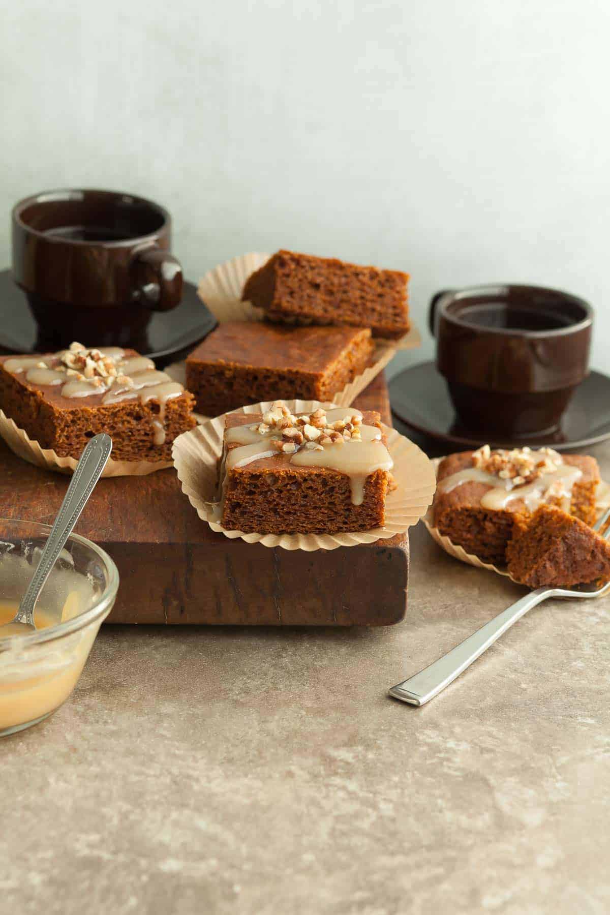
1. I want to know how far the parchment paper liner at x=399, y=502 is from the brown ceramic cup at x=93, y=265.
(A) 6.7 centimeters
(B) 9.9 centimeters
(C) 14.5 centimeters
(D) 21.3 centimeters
(D)
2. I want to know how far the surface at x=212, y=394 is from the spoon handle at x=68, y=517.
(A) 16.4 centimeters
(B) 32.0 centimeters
(A)
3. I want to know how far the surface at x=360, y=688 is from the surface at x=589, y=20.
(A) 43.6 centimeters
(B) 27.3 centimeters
(A)
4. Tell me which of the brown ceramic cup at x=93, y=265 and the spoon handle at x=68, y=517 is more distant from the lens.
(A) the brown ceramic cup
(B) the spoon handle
(A)
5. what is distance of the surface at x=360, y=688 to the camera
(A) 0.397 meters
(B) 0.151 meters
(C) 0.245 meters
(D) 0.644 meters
(D)
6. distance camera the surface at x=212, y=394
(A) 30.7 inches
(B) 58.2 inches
(A)
